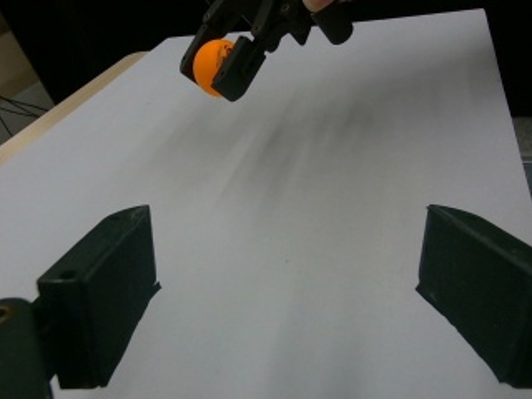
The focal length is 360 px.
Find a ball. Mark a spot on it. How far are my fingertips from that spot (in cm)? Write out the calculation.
Where the fingertips would meet: pixel (288, 223), depth: about 11.4 cm
Ball: pixel (208, 67), depth: about 25.4 cm
Forward = object depth - fingertip depth = 25.4 - 11.4 = 14.0 cm
Right of the fingertips: about -4.4 cm
Down from the fingertips: about -10.1 cm
Distance = sqrt(forward^2 + right^2 + down^2) = sqrt(14.0^2 + (-4.4)^2 + (-10.1)^2) = 17.8 cm
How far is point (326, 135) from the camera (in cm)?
34.4
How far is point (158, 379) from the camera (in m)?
0.19
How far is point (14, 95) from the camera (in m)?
1.68
